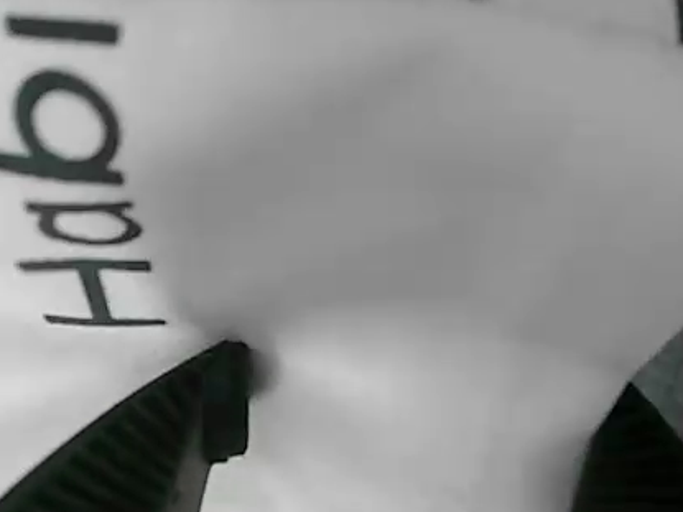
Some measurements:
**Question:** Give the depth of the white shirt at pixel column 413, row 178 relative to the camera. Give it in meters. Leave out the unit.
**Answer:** 0.110

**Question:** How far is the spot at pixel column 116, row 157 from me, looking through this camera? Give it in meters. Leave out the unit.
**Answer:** 0.110

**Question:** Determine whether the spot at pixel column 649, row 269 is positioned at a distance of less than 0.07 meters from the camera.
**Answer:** nope

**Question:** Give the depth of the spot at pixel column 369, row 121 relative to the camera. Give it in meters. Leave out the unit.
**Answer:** 0.107

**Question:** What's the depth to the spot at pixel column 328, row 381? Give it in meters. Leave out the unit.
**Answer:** 0.128

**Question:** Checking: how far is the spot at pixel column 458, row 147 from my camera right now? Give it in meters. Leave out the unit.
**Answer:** 0.108

